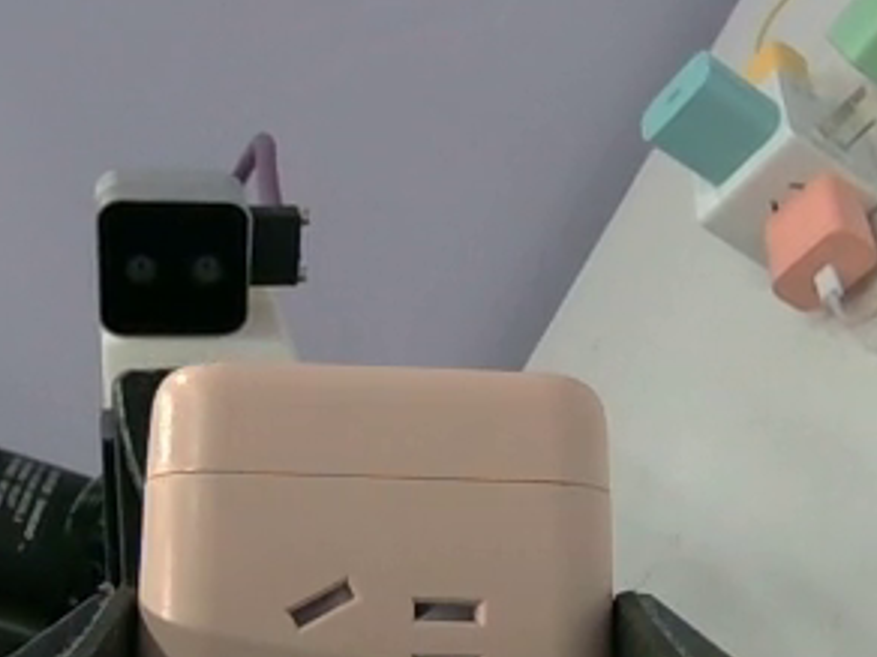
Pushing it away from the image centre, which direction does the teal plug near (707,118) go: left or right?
right
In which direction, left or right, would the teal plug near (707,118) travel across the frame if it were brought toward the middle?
left
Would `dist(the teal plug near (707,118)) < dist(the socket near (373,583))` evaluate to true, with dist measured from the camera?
no
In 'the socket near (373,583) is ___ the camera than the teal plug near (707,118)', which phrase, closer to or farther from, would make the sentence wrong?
farther from
